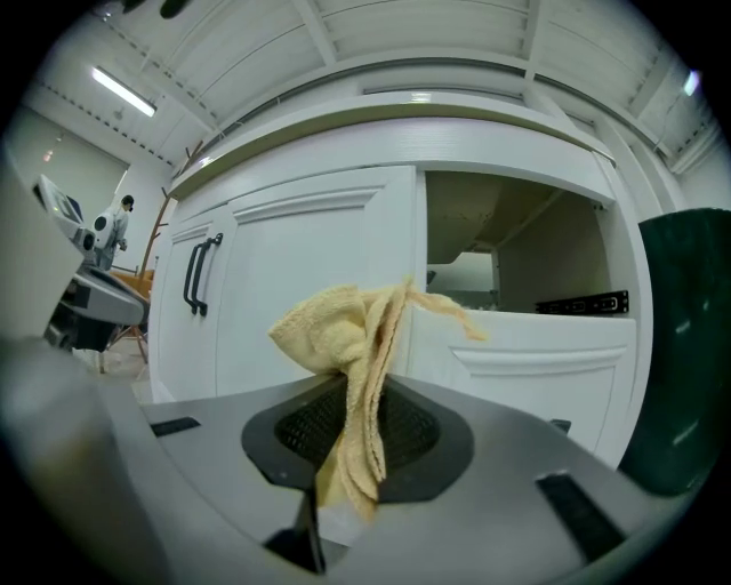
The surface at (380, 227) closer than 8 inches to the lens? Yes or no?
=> Yes.
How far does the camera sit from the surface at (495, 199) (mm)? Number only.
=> 190
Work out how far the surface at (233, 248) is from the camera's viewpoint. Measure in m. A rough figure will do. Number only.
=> 0.20
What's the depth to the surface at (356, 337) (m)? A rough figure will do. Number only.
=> 0.09
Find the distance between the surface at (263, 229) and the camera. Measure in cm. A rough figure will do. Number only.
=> 19
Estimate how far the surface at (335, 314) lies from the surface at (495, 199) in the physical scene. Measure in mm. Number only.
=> 258
